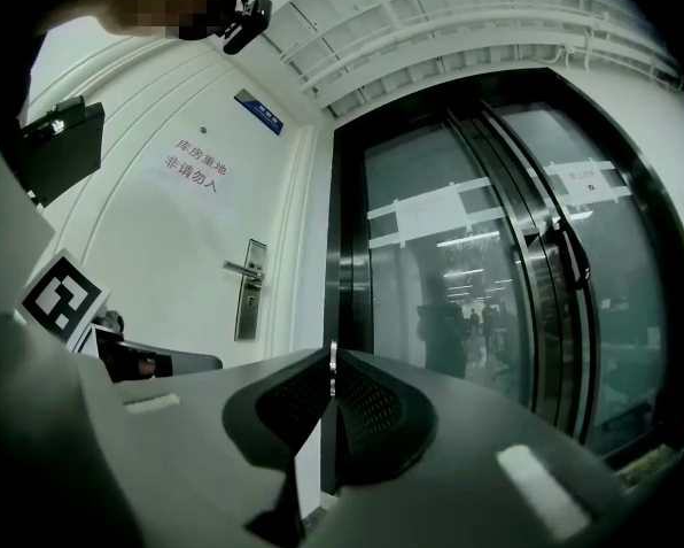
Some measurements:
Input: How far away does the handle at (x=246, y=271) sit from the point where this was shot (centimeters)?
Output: It's 45.2 centimeters away.
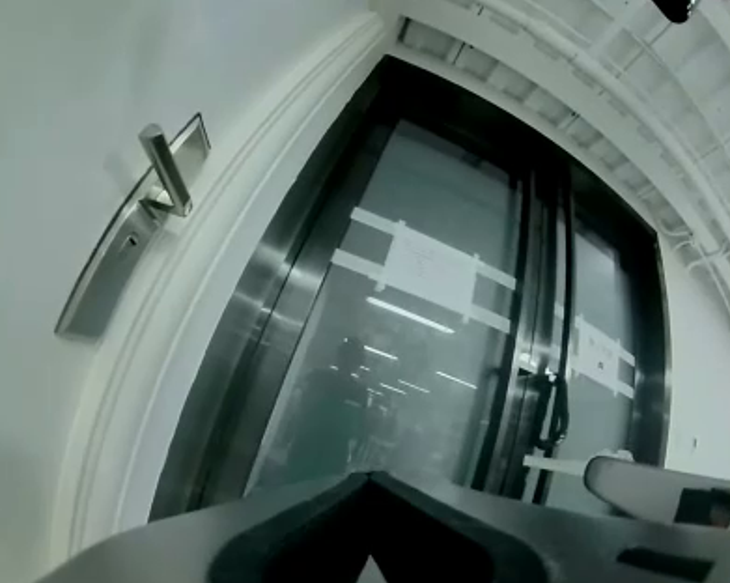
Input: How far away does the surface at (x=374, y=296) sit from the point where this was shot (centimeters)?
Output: It's 85.2 centimeters away.
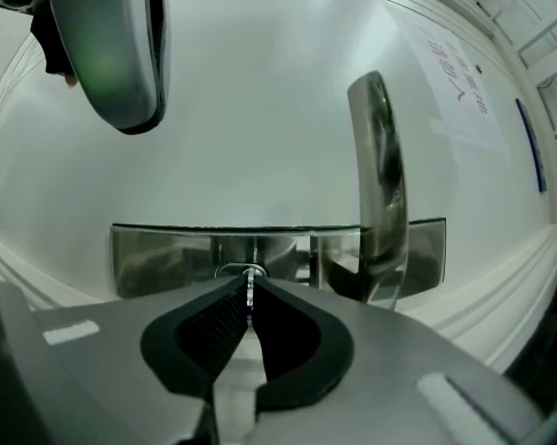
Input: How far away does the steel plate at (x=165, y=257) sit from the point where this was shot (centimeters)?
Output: It's 12.3 centimeters away.
